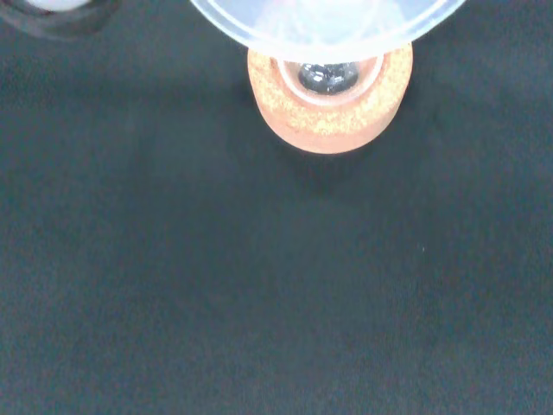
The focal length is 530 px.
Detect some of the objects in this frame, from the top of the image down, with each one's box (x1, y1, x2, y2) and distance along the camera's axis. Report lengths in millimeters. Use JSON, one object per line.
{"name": "round cork ring", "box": [248, 44, 413, 154], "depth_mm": 248}
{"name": "black round object", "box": [298, 63, 359, 95], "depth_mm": 246}

